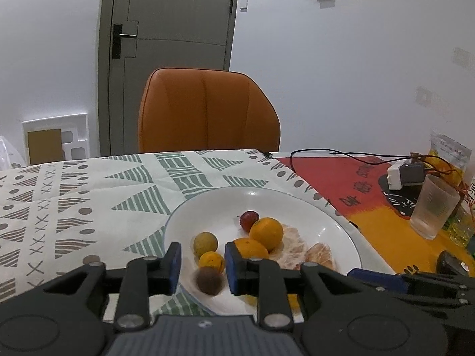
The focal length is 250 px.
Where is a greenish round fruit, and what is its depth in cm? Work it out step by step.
Location: (205, 244)
Endpoints: (192, 248), (216, 238)
Size in pixels = √((216 - 192)² + (248 - 238)²) = 26 px
Actual size ≈ 2.6 cm
Distance = focal length × actual size / size in pixels = 250 × 2.6 / 26 = 25.0 cm
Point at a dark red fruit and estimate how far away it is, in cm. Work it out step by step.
Location: (249, 220)
Endpoints: (242, 227), (254, 211)
Size in pixels = √((254 - 242)² + (227 - 211)²) = 20 px
Actual size ≈ 2.4 cm
Distance = focal length × actual size / size in pixels = 250 × 2.4 / 20 = 30.0 cm
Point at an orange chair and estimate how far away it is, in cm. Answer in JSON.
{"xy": [207, 111], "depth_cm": 76.4}
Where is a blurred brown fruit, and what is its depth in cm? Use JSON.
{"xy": [209, 281], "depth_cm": 21.2}
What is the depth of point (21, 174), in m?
0.364
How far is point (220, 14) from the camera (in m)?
1.398
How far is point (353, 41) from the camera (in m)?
0.707
